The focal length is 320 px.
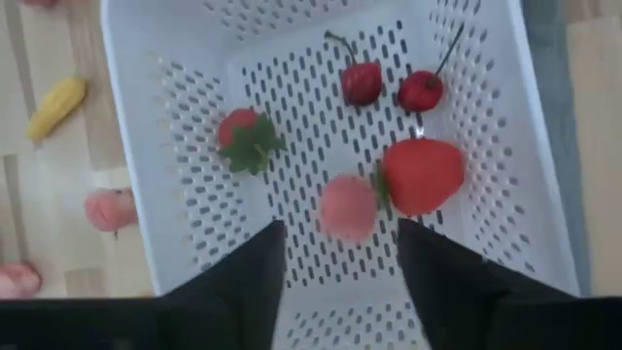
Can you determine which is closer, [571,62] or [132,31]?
[132,31]

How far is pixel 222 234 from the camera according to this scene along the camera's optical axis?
17.3cm

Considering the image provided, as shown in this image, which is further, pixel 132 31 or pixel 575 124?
pixel 575 124

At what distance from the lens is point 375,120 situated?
187 millimetres

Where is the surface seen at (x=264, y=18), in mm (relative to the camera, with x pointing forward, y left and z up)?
(180, 27, 90)

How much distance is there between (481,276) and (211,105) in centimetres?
17.1

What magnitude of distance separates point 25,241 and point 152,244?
21.7cm

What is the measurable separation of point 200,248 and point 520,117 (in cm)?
14.5

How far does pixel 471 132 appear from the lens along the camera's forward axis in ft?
0.49

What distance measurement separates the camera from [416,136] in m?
0.18

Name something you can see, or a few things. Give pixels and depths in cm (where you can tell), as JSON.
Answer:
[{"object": "large strawberry", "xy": [419, 175], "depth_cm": 15.3}, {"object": "small strawberry", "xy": [243, 136], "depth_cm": 17.6}, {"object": "pink fruit", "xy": [347, 206]}]

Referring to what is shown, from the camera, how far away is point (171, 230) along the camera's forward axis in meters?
0.14

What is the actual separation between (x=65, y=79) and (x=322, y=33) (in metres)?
0.19

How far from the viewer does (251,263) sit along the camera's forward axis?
7.2 centimetres

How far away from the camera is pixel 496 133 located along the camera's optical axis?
12.5cm

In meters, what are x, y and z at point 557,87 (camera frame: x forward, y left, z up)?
(0.169, -0.133, 0.049)

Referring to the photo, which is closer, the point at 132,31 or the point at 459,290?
the point at 459,290

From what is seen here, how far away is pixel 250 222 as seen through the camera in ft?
0.66
